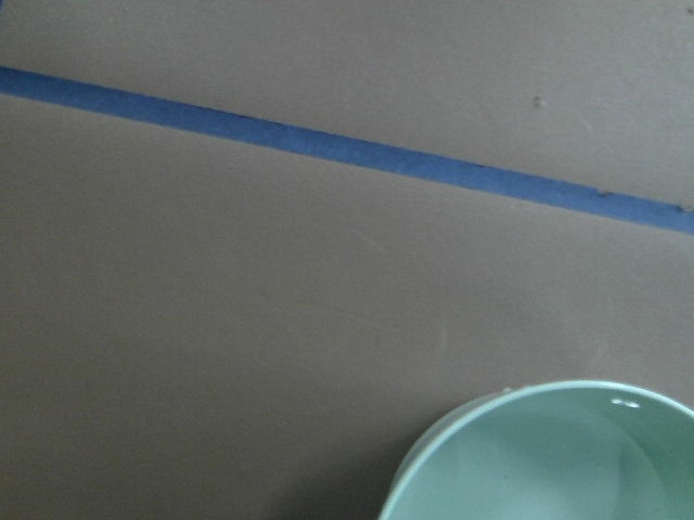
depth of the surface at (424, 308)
18.0cm

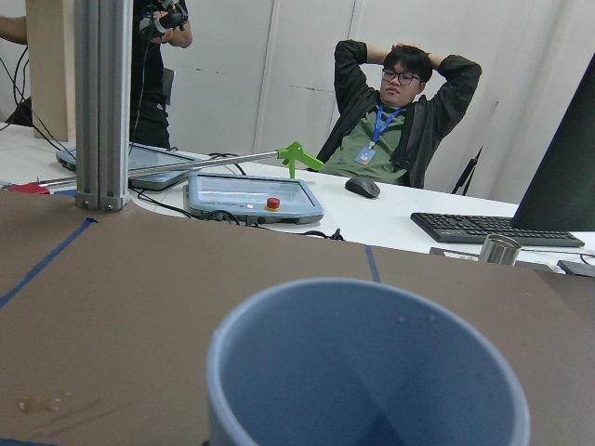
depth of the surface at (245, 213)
89.0cm

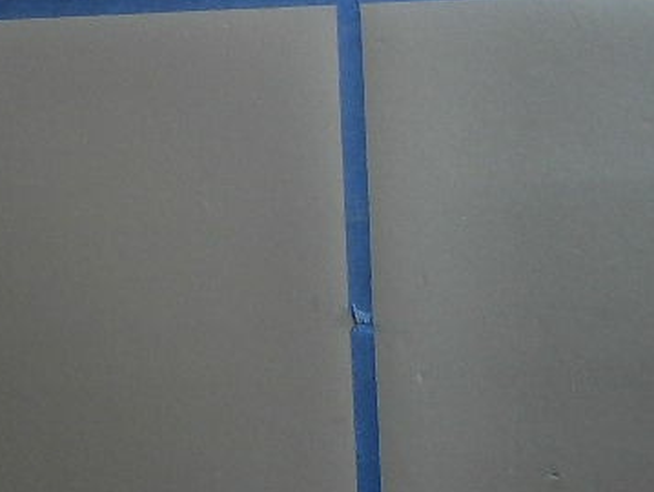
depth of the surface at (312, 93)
33.9cm

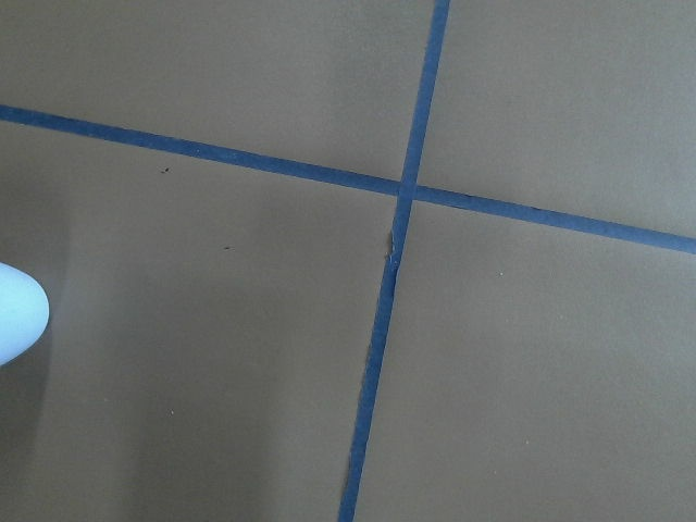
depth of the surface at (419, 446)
33.3cm

